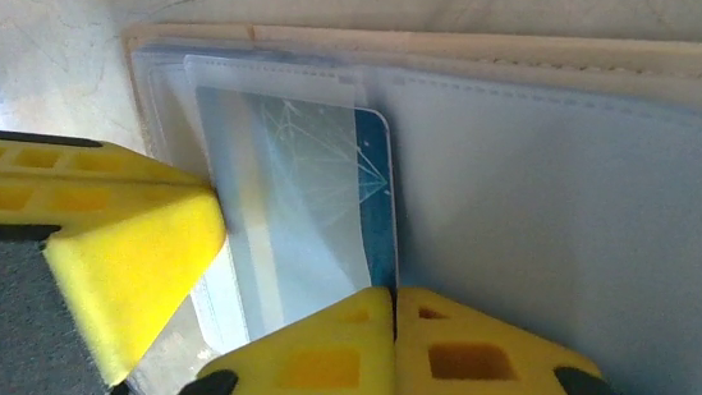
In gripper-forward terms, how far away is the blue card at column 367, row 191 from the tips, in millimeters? 9 mm
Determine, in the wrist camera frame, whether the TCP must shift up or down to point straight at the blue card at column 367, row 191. Up
